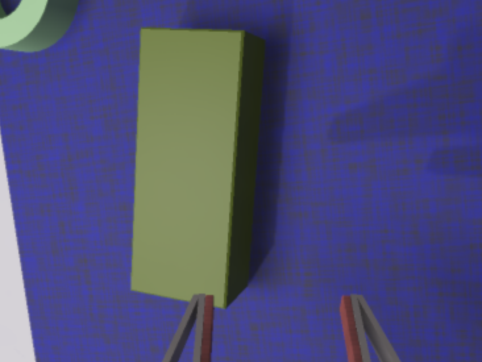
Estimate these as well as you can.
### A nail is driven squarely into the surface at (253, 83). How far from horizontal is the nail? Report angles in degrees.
Roughly 0°

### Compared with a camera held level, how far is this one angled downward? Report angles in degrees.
Roughly 70°

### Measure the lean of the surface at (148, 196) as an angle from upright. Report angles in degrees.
Roughly 90°

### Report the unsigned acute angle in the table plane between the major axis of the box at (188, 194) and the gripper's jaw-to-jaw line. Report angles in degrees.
Roughly 86°

